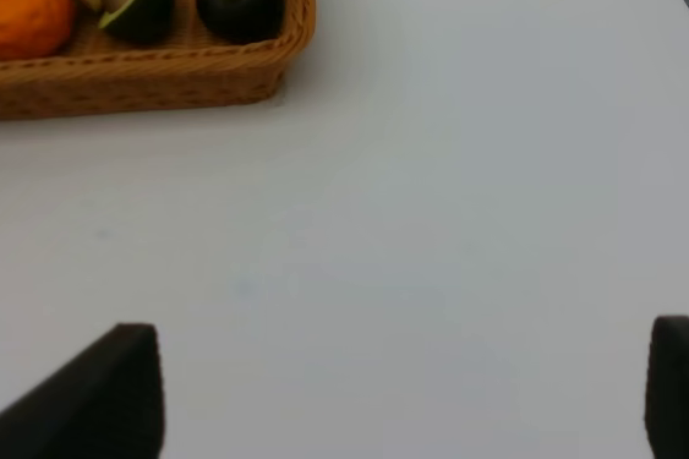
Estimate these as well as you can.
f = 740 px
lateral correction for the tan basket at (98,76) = left
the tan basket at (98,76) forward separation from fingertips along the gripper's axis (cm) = 36.5
